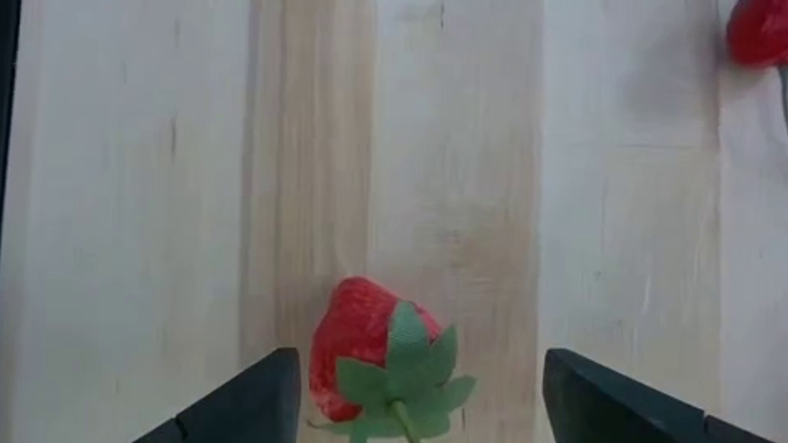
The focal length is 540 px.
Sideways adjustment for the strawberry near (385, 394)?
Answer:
1.1 cm to the left.
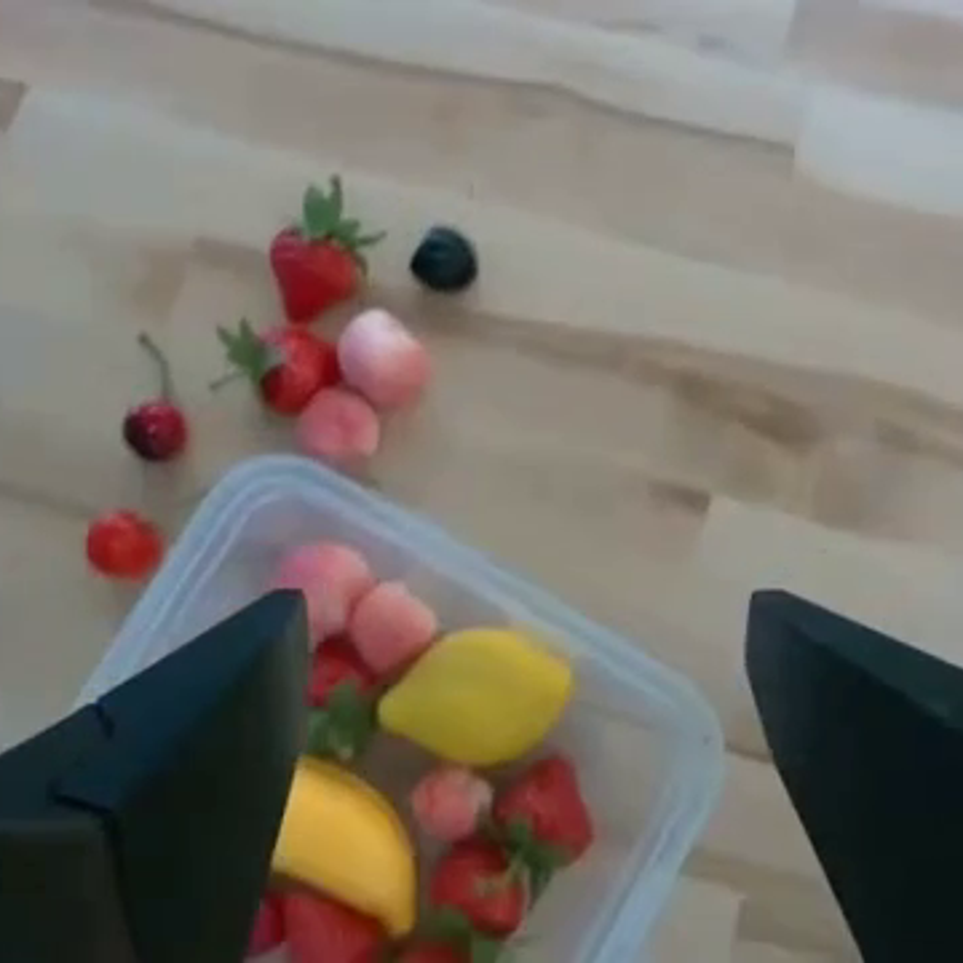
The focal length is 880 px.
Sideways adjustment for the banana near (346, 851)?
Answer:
5.0 cm to the left.
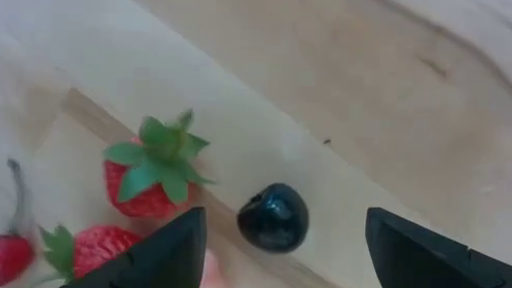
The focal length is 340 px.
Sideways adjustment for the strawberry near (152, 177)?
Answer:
4.8 cm to the left.
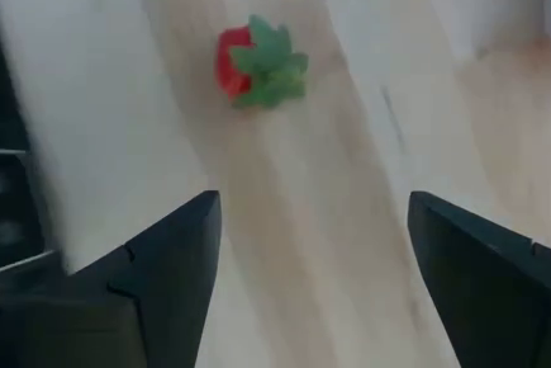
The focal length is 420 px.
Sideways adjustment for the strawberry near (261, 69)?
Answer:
2.0 cm to the left.
